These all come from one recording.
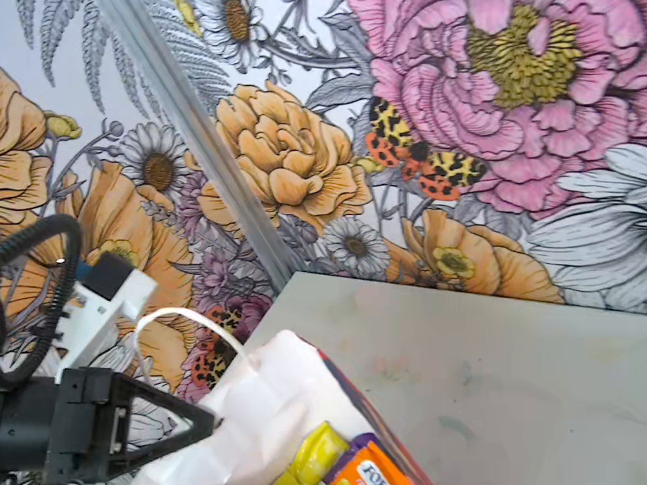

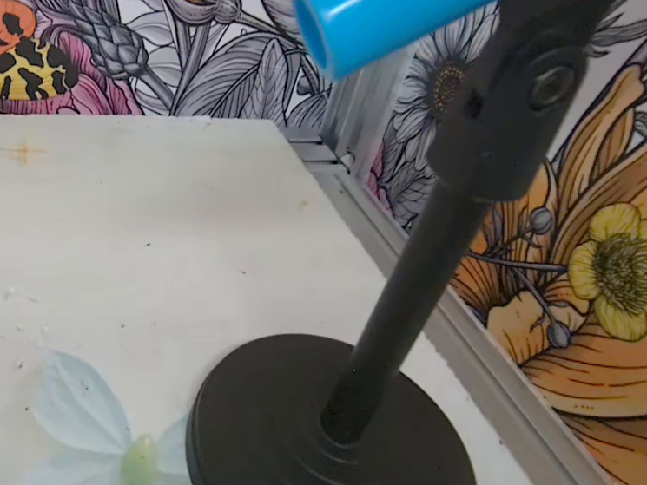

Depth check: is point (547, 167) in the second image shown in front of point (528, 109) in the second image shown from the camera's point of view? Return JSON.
{"value": false}

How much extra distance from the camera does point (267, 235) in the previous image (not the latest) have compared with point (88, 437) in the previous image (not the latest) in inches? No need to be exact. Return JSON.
{"value_in": 23}

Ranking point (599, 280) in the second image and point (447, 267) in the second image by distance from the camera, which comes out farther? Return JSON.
{"value": "point (599, 280) in the second image"}

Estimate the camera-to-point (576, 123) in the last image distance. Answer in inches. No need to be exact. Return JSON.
{"value_in": 15}

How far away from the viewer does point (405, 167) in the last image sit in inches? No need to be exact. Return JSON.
{"value_in": 20}

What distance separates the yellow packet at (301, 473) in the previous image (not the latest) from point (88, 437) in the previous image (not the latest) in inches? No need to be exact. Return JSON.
{"value_in": 8}

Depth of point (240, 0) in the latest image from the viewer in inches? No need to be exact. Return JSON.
{"value_in": 18}

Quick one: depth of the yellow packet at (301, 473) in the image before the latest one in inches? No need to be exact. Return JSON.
{"value_in": 15}

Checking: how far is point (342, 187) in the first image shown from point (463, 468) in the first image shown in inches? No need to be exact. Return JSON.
{"value_in": 15}

